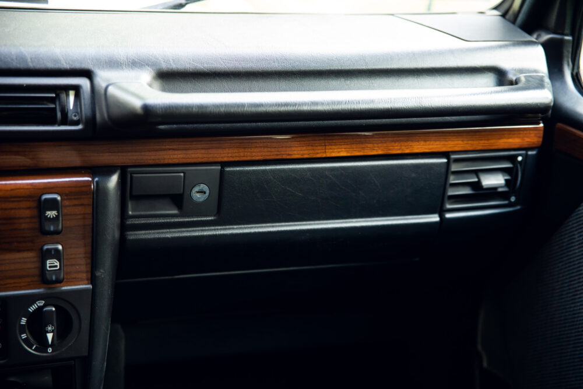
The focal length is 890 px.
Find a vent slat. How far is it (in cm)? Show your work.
Position in the image: (476, 202)
Edge pixels: (447, 204), (508, 201)
Apparent size = sqrt((508 - 447)^2 + (204 - 201)^2) = 61 px
True size: about 7.6 cm
Distance = focal length * true size / apparent size = 890 * 7.6 / 61 = 110.9 cm
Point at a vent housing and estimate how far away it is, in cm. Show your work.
Position in the image: (484, 179)
Edge pixels: (446, 191), (522, 168)
Apparent size = sqrt((522 - 446)^2 + (191 - 168)^2) = 79 px
True size: about 9.7 cm
Distance = focal length * true size / apparent size = 890 * 9.7 / 79 = 109.3 cm
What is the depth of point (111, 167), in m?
0.935
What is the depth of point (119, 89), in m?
0.904
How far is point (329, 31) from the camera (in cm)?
104.8
